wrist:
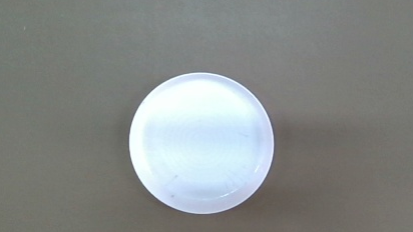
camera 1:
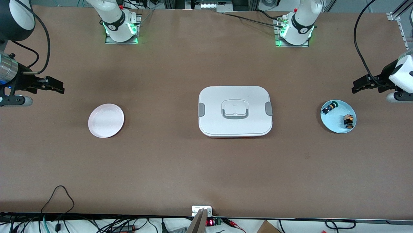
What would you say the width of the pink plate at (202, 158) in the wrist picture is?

My estimate is 18.7 centimetres.

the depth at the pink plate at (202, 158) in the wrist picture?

The depth is 51.9 centimetres.

